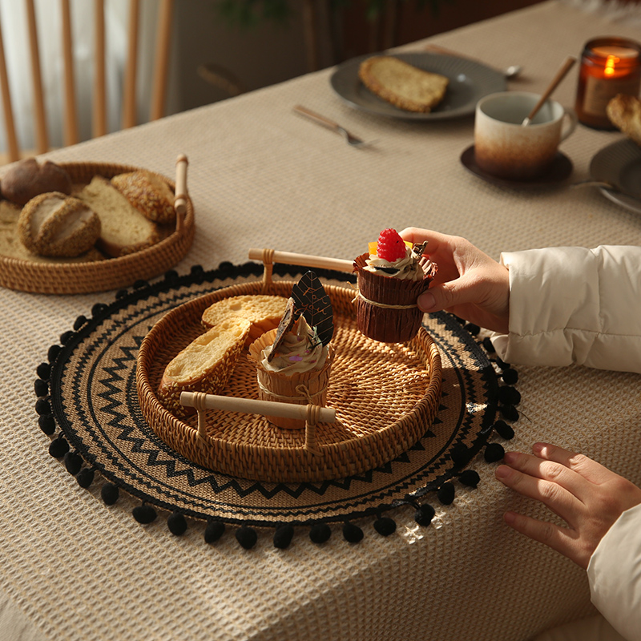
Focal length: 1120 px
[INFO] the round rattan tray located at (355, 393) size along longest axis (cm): 25.1
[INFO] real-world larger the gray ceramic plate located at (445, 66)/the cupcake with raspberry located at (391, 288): gray ceramic plate
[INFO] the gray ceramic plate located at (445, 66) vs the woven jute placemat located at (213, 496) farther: gray ceramic plate
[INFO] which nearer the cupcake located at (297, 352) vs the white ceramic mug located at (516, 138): cupcake
